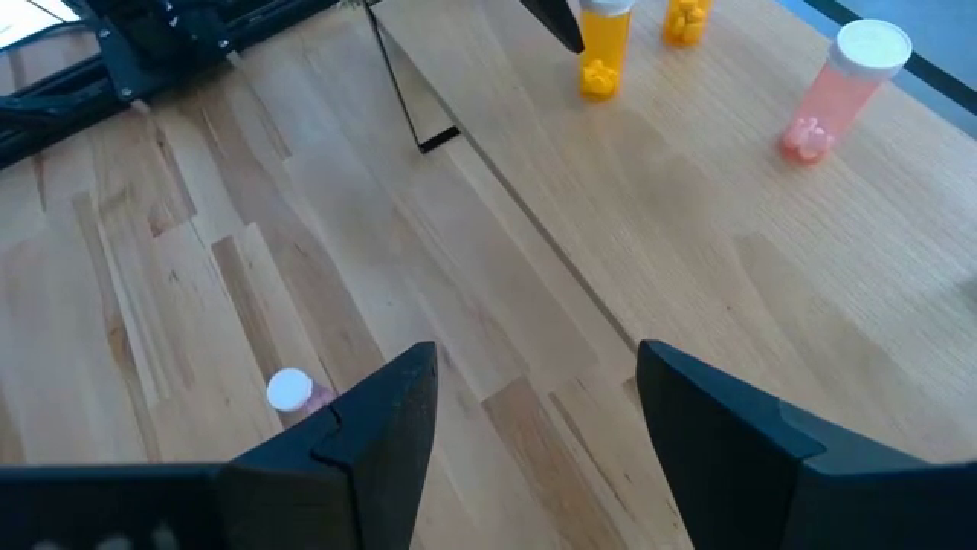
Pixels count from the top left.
[INFO] the pink medicine bottle at <870, 52> L-R distance from jaws: right 13 cm
[INFO] the pink medicine bottle at <870, 52> ahead of fingertips along the gripper's axis: 11 cm
